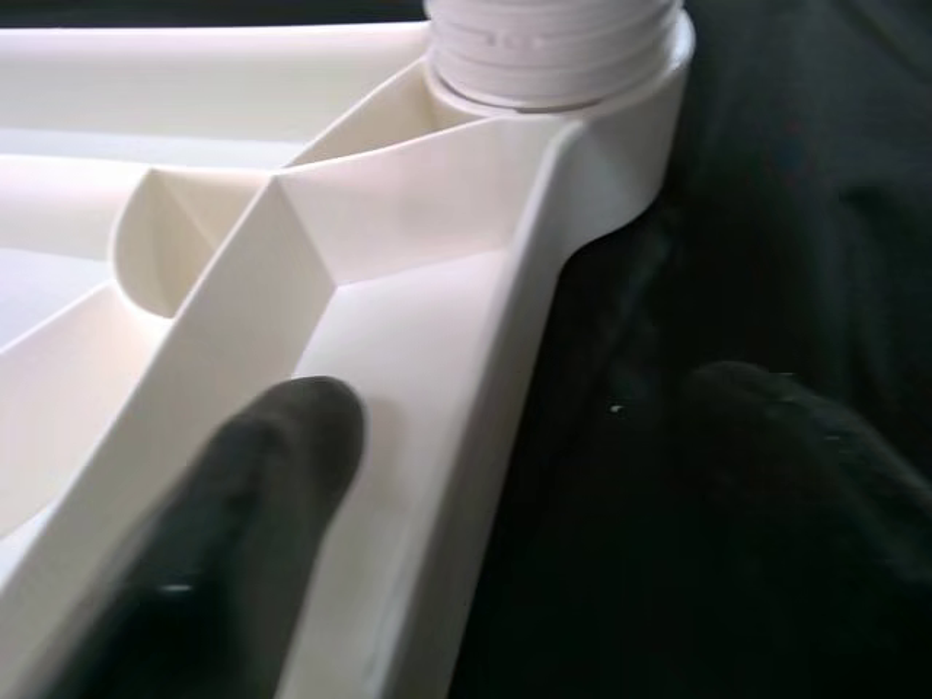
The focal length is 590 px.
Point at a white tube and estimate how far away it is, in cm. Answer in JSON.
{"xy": [522, 54], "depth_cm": 11.4}
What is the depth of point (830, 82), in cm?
16.2
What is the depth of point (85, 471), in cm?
8.6
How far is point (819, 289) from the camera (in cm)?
12.5
